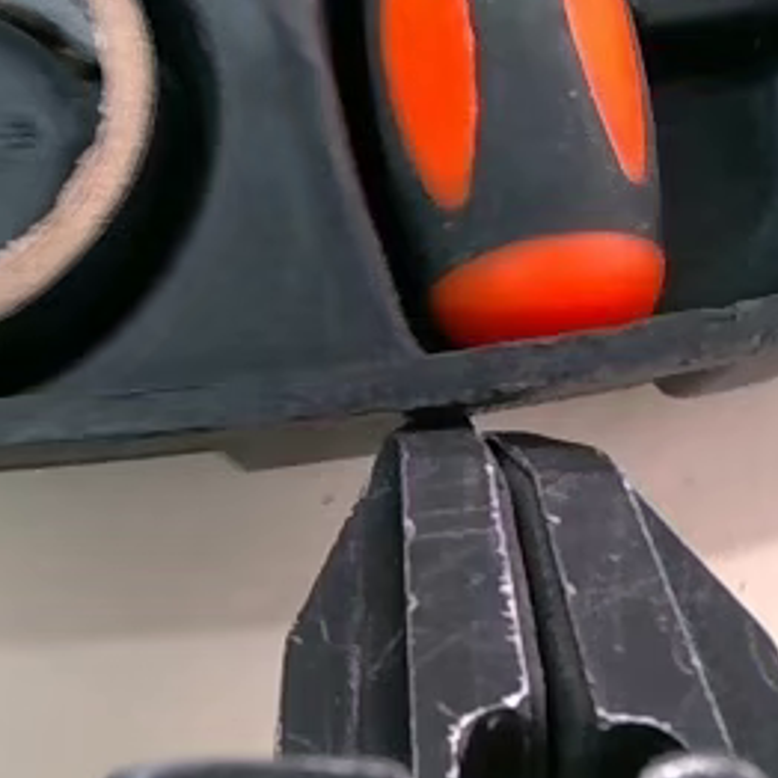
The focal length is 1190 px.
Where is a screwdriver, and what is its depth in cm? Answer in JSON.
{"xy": [506, 46], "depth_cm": 11.3}
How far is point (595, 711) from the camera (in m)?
0.06
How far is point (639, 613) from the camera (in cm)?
7.0
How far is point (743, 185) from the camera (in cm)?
13.5
